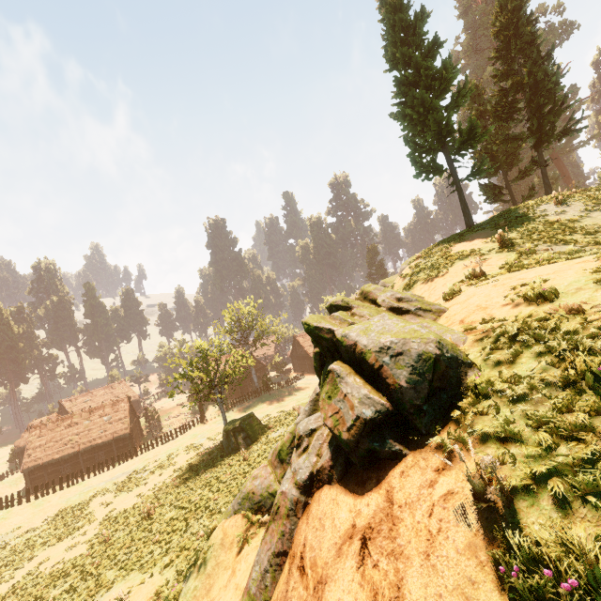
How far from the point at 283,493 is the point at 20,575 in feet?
86.8

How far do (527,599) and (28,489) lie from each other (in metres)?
41.9

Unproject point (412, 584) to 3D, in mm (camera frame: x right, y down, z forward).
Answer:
(1276, 3229, 3416)

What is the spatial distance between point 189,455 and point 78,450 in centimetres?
2140

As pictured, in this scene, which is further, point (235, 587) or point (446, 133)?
point (446, 133)

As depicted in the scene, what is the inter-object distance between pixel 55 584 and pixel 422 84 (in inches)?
1361

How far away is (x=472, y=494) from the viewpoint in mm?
3584

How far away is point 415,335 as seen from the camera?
502cm

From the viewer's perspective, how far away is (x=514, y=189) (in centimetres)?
5747

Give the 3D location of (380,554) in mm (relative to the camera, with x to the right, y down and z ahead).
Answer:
(1042, 3297, 3900)

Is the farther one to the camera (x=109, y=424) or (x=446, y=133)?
(x=109, y=424)

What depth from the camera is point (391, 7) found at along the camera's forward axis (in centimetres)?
1853

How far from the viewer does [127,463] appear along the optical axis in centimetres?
3509

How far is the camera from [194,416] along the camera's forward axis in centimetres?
5591

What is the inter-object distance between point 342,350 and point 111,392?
240 feet

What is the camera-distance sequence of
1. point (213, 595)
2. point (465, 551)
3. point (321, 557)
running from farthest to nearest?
1. point (213, 595)
2. point (321, 557)
3. point (465, 551)

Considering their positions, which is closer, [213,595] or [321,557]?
[321,557]

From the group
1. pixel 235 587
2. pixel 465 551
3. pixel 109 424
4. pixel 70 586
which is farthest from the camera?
pixel 109 424

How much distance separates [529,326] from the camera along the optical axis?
4.89 meters

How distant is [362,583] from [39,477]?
52983 millimetres

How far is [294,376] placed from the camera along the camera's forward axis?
61750 millimetres

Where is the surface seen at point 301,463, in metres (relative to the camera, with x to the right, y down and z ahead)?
(0.03, 3.41, 6.28)

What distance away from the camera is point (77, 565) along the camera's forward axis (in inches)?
666
